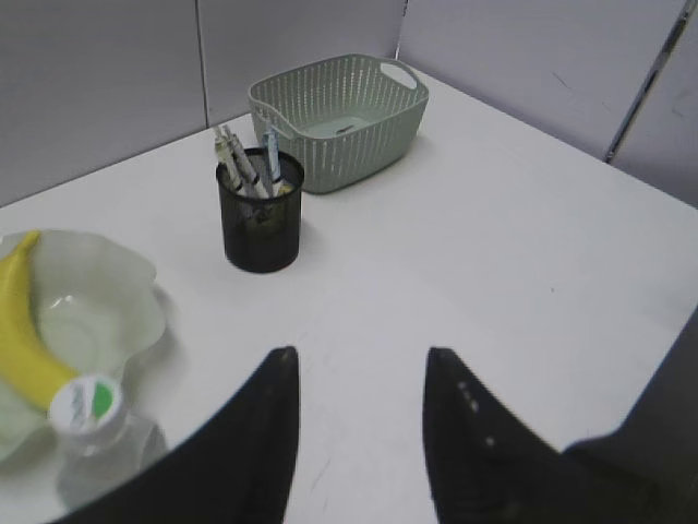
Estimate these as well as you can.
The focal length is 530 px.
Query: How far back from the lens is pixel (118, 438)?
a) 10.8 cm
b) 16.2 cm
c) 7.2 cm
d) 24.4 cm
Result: d)
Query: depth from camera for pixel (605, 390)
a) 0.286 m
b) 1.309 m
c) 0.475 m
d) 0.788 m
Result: c)
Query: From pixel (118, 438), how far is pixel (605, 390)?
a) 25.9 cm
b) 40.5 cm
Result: b)
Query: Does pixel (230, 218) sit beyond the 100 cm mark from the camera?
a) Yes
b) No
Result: b)
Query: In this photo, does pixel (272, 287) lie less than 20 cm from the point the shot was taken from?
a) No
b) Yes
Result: a)
